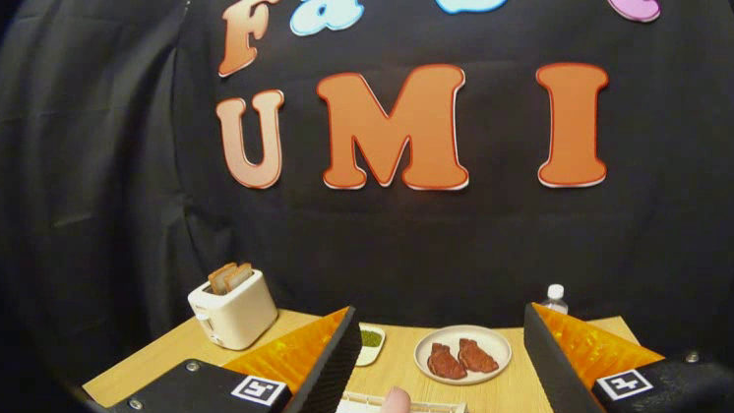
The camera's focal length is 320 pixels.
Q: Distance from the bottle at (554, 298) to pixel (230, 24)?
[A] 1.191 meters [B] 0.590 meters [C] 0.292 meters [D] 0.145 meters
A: A
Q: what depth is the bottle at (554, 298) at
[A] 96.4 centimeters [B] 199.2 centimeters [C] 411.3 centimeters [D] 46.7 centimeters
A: D
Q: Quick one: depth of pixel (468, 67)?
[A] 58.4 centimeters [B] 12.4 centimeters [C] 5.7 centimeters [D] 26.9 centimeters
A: A
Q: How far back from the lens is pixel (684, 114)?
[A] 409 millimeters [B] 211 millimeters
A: A
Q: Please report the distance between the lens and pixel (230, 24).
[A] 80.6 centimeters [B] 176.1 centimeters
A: A
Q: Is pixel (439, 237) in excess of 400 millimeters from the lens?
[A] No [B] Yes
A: B
